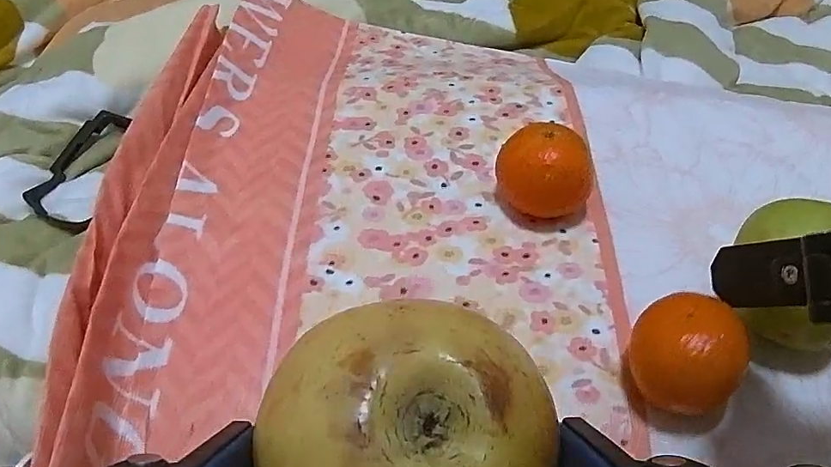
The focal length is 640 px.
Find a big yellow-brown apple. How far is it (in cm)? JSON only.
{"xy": [405, 422], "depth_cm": 11.8}
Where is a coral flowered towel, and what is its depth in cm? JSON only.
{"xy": [305, 166], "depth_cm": 24.8}
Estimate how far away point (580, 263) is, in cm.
22.1
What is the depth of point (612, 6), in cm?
63.7
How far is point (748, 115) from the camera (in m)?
0.28
